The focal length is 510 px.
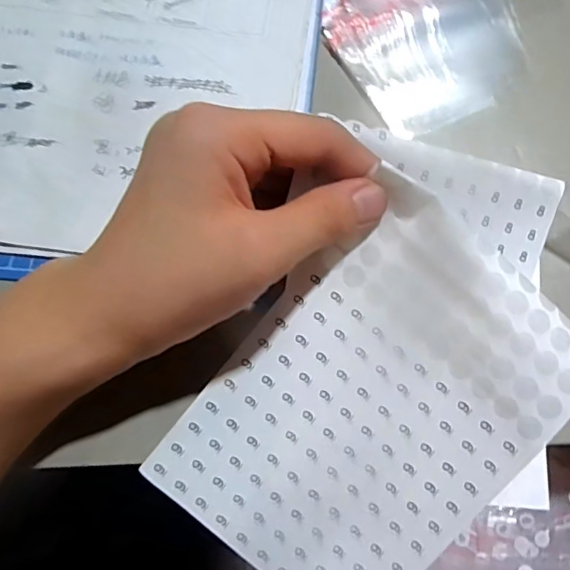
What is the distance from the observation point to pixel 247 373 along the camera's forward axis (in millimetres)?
239

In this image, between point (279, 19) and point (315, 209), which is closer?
point (315, 209)

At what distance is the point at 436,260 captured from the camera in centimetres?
20.8

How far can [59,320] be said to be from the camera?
0.621 feet

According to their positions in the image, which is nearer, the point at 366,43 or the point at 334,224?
the point at 334,224

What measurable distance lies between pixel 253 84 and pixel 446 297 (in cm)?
15.2

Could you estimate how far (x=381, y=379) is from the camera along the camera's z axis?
22.6 centimetres

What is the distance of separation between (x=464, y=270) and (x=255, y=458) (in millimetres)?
125

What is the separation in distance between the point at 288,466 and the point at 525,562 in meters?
0.201

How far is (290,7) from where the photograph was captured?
0.274 metres

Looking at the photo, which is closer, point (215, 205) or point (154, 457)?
point (215, 205)

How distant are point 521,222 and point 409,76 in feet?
0.323

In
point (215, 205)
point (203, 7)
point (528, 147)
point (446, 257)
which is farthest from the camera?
point (203, 7)

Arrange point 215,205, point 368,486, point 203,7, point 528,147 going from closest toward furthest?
point 215,205 → point 368,486 → point 528,147 → point 203,7

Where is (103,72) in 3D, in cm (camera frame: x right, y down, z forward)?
(-9.3, -11.4, 28.0)

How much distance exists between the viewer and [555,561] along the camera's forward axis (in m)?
0.322

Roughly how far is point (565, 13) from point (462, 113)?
9.0 cm

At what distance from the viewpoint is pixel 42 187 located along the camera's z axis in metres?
0.275

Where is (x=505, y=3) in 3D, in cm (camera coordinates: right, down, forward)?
(12.6, -15.9, 26.7)

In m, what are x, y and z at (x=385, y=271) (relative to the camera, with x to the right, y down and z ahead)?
(0.045, -0.007, 0.220)

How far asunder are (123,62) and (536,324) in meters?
0.246

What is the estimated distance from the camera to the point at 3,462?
0.231 m

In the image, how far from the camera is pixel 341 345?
0.230 meters
